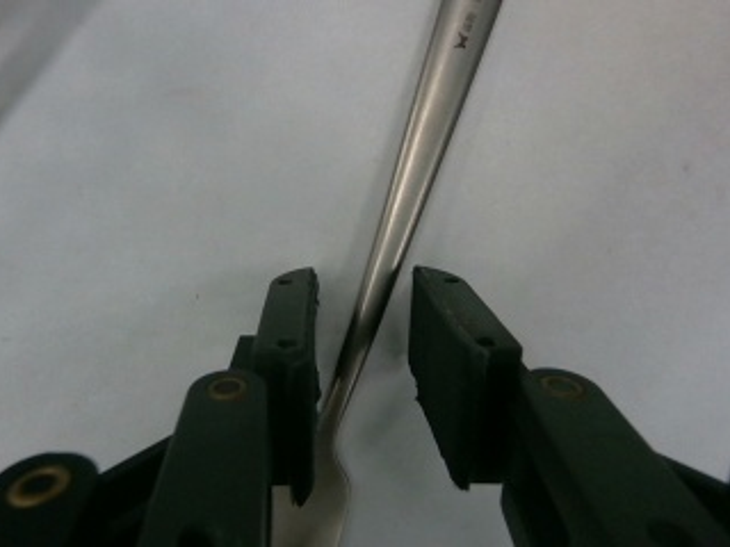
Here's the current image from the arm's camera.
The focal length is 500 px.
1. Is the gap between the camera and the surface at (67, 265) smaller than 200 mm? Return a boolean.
True
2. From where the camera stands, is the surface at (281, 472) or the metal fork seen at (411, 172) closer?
The surface at (281, 472).
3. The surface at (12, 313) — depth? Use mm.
104 mm.
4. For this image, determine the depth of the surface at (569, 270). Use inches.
4.7 in.
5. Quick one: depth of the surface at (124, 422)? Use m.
0.108 m.
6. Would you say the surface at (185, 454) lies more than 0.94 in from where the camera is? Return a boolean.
True
